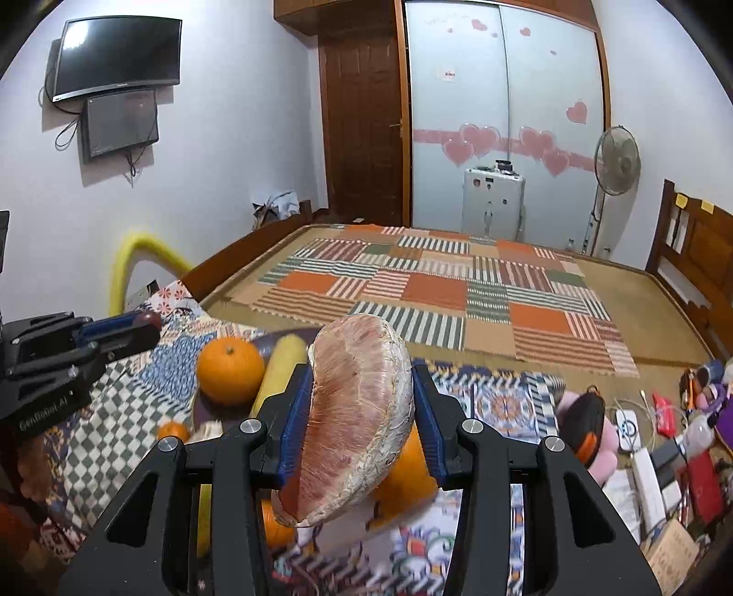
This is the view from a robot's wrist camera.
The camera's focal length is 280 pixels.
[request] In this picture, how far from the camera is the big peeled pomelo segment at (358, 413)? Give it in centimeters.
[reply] The big peeled pomelo segment at (358, 413) sits about 9.8cm away.
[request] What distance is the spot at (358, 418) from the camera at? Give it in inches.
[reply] Roughly 3.8in.
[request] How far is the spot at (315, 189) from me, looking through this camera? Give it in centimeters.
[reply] About 267.7cm.
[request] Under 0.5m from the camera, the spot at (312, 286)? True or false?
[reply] false
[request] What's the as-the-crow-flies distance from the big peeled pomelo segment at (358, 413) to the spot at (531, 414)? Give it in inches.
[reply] About 8.4in, straight-line.
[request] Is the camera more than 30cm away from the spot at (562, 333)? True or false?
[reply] true
